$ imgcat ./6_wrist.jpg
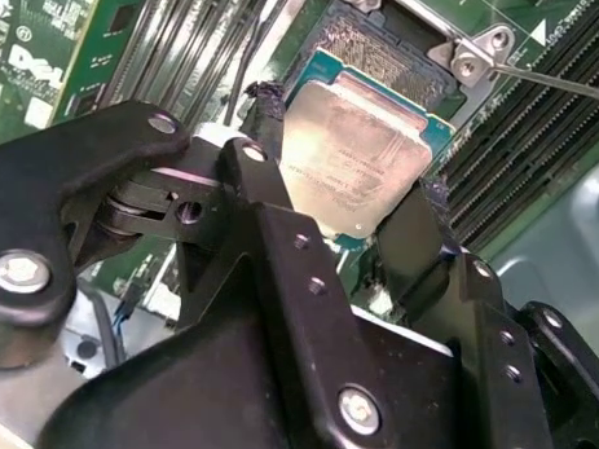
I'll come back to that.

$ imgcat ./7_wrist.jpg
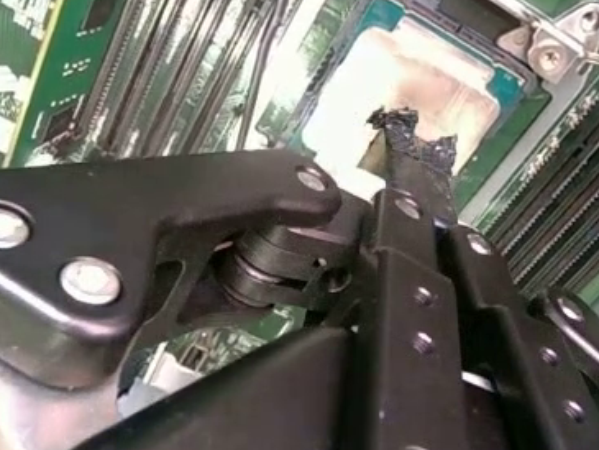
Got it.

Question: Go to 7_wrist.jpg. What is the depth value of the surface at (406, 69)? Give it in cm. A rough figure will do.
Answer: It's about 16 centimeters away.

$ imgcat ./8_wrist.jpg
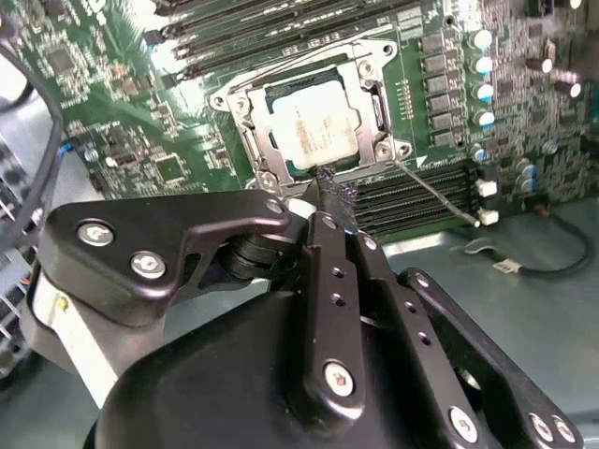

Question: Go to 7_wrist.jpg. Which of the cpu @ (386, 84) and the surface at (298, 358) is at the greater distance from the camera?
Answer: The cpu @ (386, 84) is further.

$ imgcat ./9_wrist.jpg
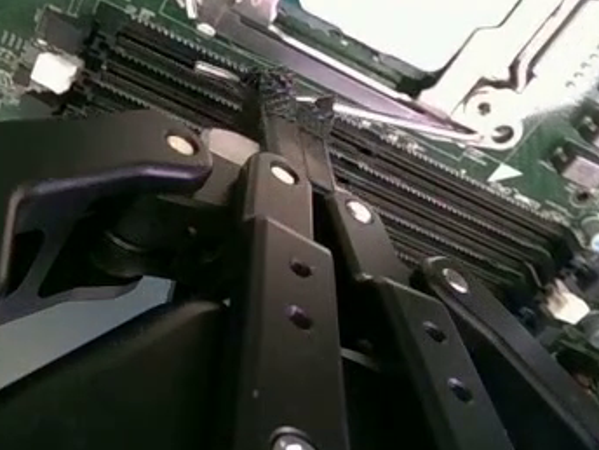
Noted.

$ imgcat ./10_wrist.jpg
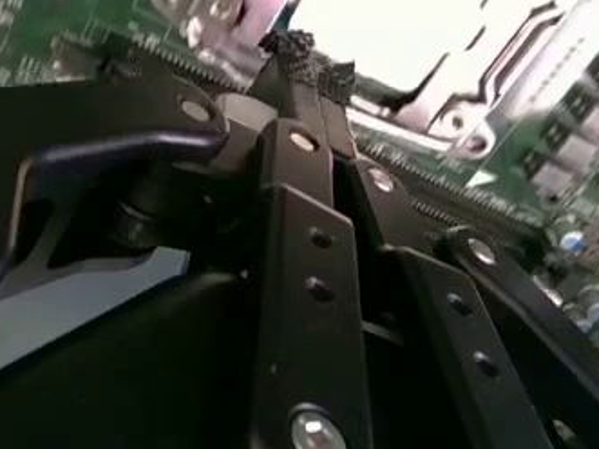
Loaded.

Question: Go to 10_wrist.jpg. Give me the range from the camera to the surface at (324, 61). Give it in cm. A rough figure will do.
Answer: Somewhere near 16 centimeters.

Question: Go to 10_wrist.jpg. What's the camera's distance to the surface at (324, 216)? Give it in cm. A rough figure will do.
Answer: About 10 centimeters from the camera.

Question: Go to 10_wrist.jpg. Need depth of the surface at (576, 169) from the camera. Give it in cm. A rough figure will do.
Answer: Roughly 20 centimeters.

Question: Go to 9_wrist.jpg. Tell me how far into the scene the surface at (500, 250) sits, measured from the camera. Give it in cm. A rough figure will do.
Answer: About 20 centimeters from the camera.

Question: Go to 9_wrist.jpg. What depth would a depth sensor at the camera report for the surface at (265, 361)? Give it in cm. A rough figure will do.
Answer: About 7 centimeters.

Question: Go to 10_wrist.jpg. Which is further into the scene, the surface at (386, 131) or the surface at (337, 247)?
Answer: The surface at (386, 131) is more distant.

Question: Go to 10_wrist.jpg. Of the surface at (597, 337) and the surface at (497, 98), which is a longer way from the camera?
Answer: The surface at (597, 337), by depth.

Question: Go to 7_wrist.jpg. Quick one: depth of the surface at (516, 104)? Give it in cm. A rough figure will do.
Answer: It's about 17 centimeters away.

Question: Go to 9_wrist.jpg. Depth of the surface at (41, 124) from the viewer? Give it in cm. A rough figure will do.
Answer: Looks like 10 centimeters.

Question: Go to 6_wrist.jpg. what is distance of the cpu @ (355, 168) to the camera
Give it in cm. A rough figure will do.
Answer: The cpu @ (355, 168) sits about 15 centimeters away.

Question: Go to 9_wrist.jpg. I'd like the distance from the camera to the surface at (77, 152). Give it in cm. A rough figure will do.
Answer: Its depth is about 9 centimeters.

